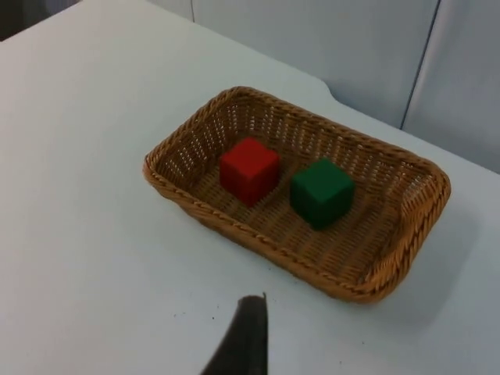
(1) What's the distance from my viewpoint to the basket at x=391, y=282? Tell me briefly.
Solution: Along the camera's viewing axis, the basket at x=391, y=282 is 42.5 cm out.
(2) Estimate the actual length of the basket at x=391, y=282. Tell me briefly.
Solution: At its longest, the basket at x=391, y=282 measures roughly 29.3 cm.
